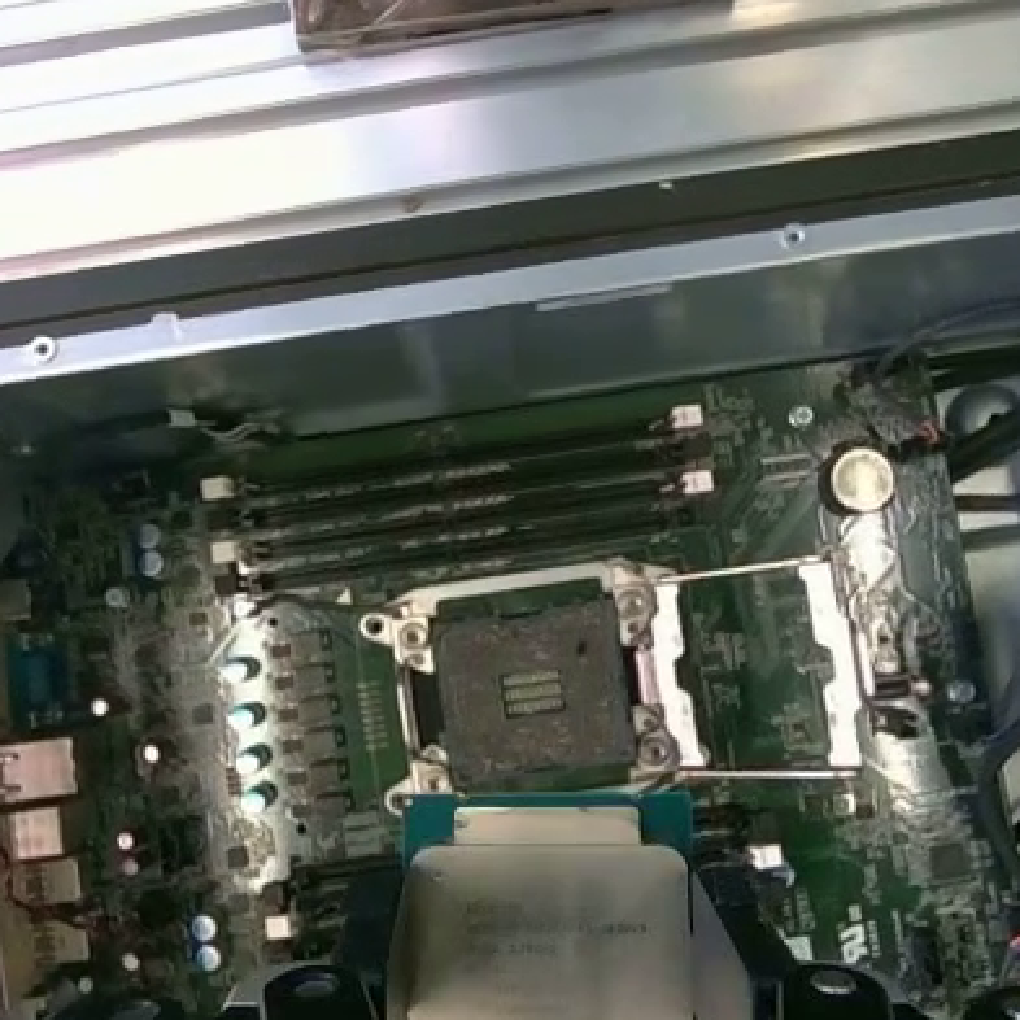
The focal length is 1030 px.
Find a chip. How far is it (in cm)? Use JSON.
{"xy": [535, 696], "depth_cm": 32.4}
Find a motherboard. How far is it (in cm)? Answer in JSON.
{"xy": [271, 634], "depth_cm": 33.0}
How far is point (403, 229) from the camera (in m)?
0.187
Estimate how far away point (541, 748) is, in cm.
32.3
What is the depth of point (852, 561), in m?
0.329
